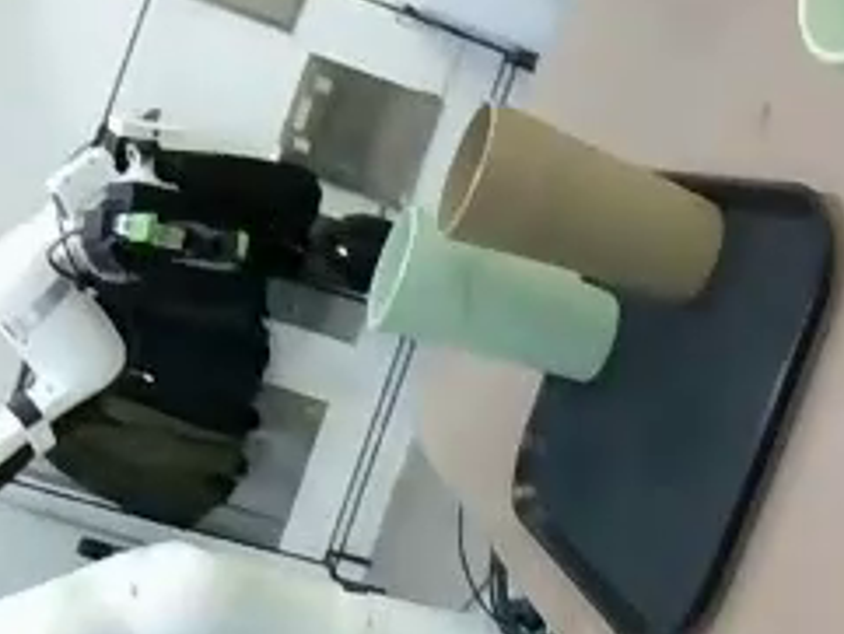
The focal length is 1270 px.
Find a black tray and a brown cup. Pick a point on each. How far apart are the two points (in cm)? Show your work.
Black tray: at (646, 460), depth ≈ 76.0 cm
Brown cup: at (537, 194), depth ≈ 69.5 cm
Gap across the image ≈ 16.4 cm
Depth gap = 76.0 - 69.5 = 6.5 cm
Straight-line distance = √(gap across the image² + depth gap²) = √(16.4² + 6.5²) = 17.6 cm
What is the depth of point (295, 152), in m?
4.42
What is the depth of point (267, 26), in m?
4.29
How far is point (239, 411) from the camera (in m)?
4.26
